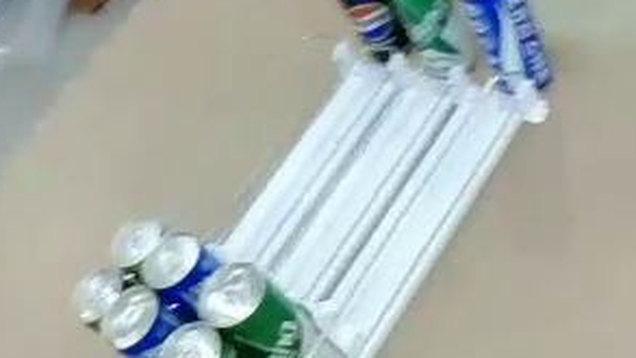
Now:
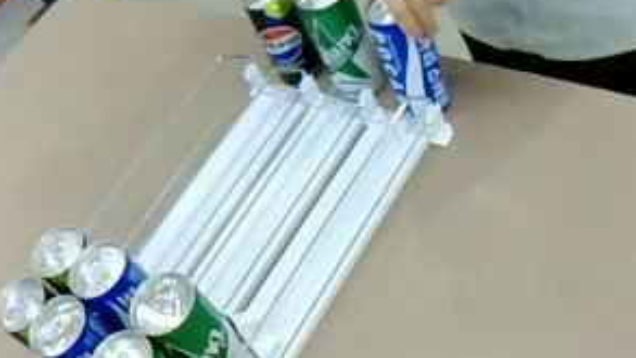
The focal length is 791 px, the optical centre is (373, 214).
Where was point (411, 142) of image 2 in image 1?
[503, 120]
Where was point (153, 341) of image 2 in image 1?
[221, 333]
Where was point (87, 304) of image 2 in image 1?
[161, 295]
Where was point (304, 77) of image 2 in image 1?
[395, 54]
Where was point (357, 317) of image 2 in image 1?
[442, 307]
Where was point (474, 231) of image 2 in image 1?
[566, 215]
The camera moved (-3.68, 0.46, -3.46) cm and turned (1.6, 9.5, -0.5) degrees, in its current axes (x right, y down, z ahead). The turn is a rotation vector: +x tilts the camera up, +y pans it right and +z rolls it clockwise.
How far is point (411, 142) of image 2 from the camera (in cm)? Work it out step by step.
In image 1: (503, 120)
Lens distortion: small
Corrected for the turn = (503, 120) rotated by (-1.6, -9.5, 0.5) degrees = (371, 144)
Disparity in x = 371 - 411 = -40 px
Pixels from centre = 371 - 373 = -2 px
Depth = (focal length × move right - pixels from centre × move ahead) / disparity = (791 × (-3.68) - (-2) × (-3.46)) / (-40) = (-2910.88 - 6.92) / (-40) = -2917.8 / (-40) = 72.9 cm
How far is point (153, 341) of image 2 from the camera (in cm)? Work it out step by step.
In image 1: (221, 333)
Lens distortion: too large to triangulate
Estimated depth ≈ 54.5 cm
